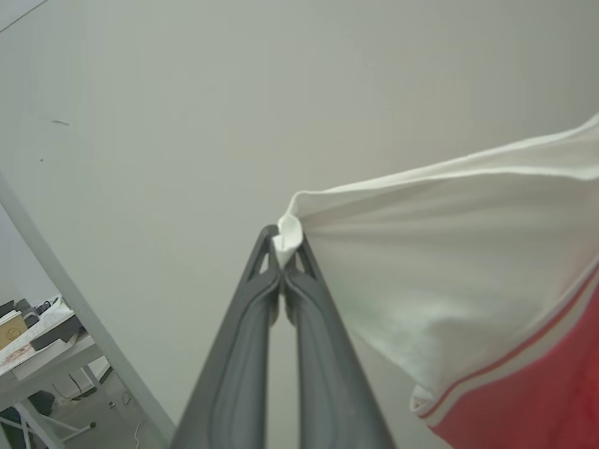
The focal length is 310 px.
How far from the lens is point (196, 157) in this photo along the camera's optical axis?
31.0 centimetres

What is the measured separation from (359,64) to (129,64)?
0.837ft

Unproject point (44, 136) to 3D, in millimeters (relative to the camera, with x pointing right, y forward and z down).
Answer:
(-269, 288, -93)

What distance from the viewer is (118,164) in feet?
0.976

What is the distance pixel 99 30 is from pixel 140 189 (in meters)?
0.181

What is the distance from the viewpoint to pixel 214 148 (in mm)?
313

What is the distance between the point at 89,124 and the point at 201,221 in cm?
15.5

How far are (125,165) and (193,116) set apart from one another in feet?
0.291

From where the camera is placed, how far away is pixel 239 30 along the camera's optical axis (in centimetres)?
32.2

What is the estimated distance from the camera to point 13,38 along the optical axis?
28.1 centimetres

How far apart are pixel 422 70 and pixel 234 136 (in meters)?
0.234

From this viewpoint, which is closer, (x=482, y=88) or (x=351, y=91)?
(x=351, y=91)

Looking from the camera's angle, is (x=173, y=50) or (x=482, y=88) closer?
(x=173, y=50)

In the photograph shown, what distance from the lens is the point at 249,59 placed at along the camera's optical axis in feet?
1.061

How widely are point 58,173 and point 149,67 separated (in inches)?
5.86

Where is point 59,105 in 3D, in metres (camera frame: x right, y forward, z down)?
(-0.255, 0.291, -0.127)

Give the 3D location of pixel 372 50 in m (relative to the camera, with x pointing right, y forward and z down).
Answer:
(0.083, 0.348, -0.200)

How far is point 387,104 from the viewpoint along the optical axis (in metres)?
0.363

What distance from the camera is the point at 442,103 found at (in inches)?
14.87

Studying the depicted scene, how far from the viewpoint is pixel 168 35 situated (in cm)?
30.9

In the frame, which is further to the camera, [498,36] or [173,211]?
[498,36]
